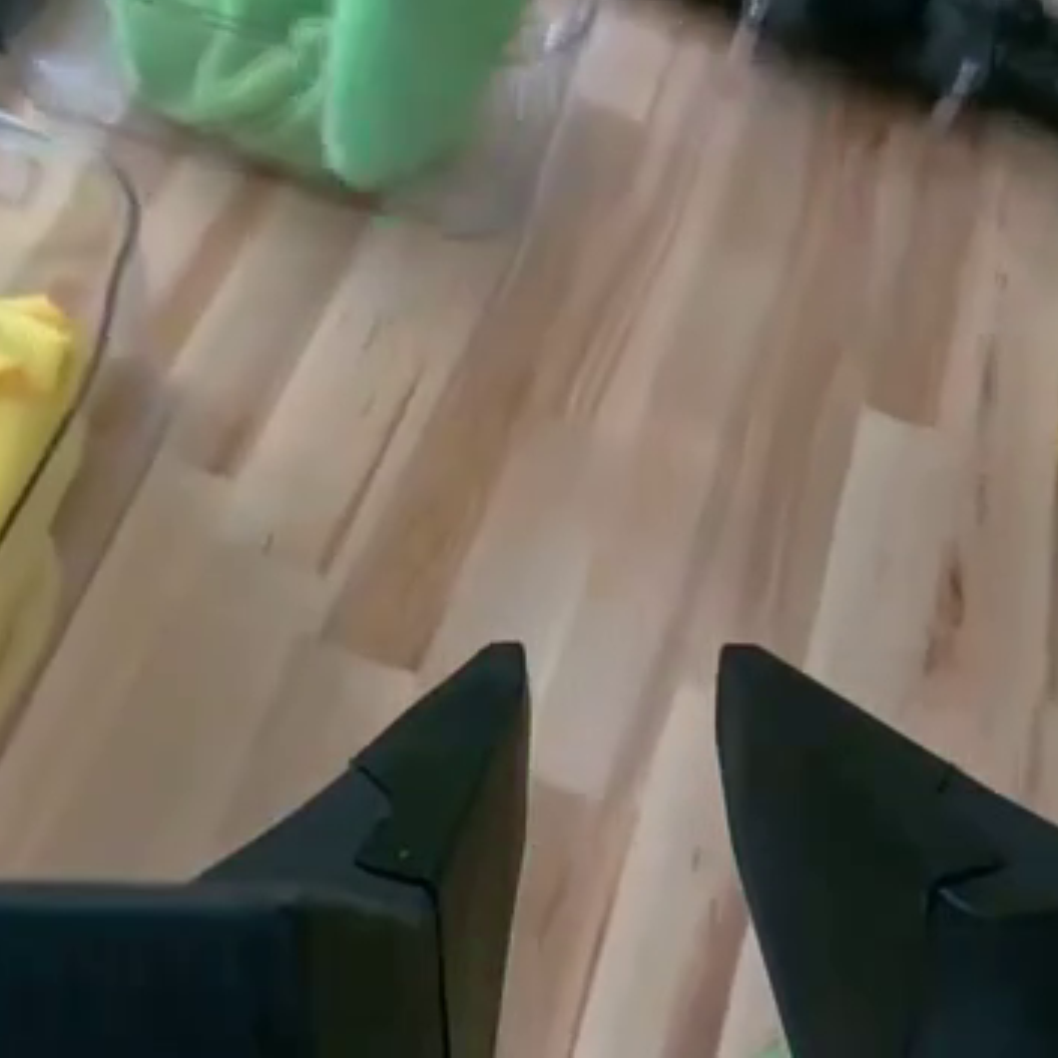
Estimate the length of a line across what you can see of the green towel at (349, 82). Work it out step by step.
Real span ~ 14.8 cm
Edges: (133, 82), (488, 82)
Span in pixels = 488 - 133 = 355 px
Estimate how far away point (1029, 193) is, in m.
0.482
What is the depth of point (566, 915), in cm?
32.0
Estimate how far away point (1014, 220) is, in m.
0.474
